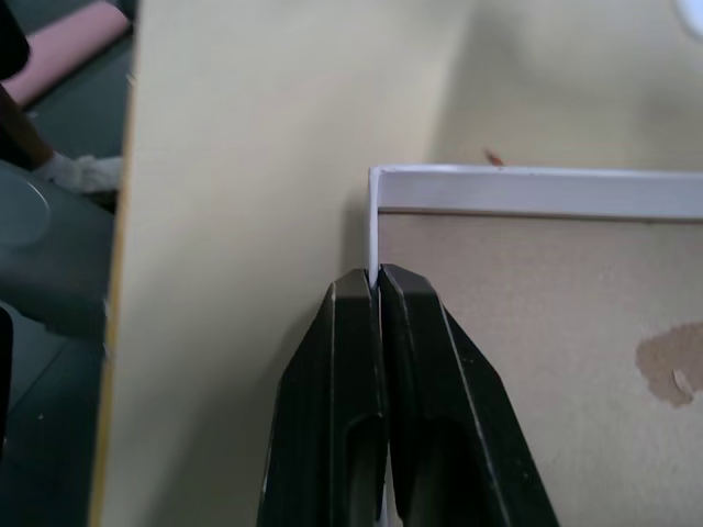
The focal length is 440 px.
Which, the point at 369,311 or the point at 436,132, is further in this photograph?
the point at 436,132

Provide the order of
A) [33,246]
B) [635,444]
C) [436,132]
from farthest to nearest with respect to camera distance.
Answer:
1. [33,246]
2. [436,132]
3. [635,444]

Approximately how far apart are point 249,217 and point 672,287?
0.387ft

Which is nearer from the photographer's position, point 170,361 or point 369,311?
point 369,311

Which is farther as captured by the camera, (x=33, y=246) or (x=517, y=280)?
(x=33, y=246)

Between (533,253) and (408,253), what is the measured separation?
0.116 ft

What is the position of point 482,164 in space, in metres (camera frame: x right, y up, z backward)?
(0.043, 0.031, -0.137)

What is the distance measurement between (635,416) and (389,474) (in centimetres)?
6.8

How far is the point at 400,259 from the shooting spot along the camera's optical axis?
0.11 metres

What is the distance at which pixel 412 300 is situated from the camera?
0.245ft

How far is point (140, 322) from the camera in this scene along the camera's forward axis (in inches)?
4.13

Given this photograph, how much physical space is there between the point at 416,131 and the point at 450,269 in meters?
0.05

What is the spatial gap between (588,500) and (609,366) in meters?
0.03

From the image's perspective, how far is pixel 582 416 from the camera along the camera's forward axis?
0.10 meters

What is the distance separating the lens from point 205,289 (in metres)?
0.11

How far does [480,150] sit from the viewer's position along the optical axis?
0.460ft

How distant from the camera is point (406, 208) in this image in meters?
0.12

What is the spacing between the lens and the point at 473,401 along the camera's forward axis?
61 millimetres

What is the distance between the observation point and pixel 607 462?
0.321 feet

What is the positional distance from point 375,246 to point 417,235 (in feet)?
0.08

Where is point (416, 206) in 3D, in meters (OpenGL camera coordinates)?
(0.019, 0.015, -0.117)

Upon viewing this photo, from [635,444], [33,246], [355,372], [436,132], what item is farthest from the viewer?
[33,246]

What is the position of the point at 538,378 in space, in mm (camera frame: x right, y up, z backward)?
(47, -28, -105)
